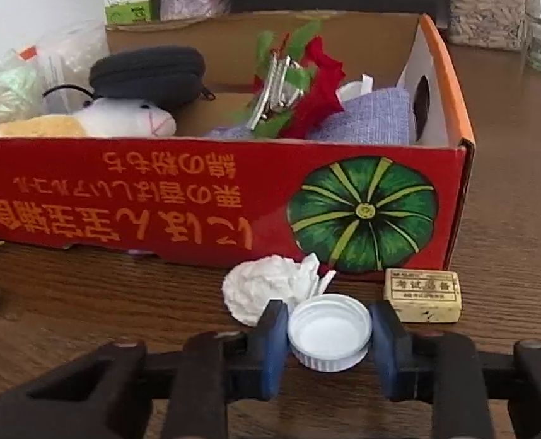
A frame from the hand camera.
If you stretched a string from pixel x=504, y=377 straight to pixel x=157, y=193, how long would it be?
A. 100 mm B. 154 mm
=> B.
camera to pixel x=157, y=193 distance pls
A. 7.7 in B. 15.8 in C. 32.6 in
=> A.
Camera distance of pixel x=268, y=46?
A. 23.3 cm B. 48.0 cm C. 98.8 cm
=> A.
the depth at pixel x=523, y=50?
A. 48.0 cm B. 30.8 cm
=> A.
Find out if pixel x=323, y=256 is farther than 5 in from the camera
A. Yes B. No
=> A.
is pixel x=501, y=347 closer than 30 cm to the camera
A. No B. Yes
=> B.
